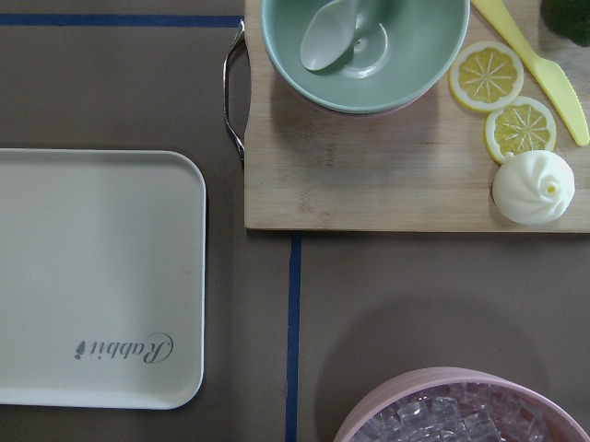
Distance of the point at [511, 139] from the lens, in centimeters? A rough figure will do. 34
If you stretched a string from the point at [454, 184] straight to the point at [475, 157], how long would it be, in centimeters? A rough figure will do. 3
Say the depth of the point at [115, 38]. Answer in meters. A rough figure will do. 0.37
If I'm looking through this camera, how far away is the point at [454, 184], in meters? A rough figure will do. 0.35
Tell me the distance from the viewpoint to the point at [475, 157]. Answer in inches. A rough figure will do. 14
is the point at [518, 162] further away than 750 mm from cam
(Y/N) N
